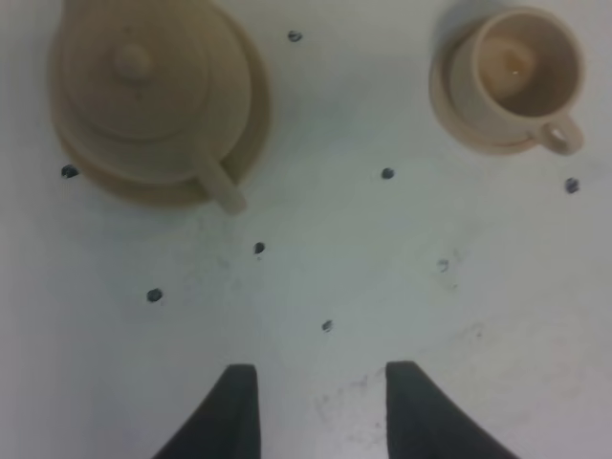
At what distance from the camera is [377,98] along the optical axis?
1.025 ft

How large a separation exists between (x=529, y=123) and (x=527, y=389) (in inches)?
5.38

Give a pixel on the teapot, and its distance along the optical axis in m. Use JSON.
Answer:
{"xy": [144, 86], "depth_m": 0.231}

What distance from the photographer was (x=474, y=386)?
0.999 ft

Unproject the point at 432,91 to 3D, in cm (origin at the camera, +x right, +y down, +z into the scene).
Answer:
(6.8, -7.2, 31.3)

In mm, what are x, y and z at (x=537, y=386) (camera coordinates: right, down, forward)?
(121, 84, 306)

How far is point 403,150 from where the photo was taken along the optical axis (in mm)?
311

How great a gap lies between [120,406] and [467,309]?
18.5 cm

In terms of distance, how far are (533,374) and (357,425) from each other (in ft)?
0.314

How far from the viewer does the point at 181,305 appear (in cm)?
30.0

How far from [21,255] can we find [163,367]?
91mm

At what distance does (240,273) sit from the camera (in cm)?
30.2

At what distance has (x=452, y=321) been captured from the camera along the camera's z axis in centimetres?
30.6

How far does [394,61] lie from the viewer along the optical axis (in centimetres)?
31.4

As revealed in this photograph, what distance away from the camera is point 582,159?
1.044ft
